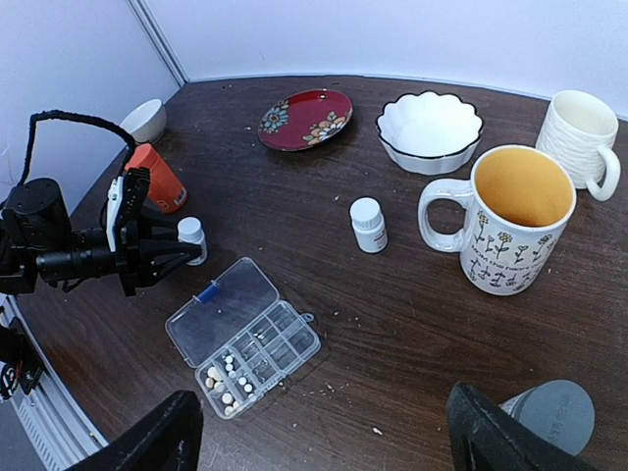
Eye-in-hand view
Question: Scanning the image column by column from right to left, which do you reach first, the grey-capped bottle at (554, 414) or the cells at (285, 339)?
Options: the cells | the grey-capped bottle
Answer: the grey-capped bottle

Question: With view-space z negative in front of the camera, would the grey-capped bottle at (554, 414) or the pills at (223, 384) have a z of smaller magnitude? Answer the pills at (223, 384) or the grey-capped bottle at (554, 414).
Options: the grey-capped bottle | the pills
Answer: the grey-capped bottle

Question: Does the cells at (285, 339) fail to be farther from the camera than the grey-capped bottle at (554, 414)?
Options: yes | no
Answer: no

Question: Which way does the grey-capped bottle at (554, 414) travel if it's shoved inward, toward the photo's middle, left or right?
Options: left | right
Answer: left

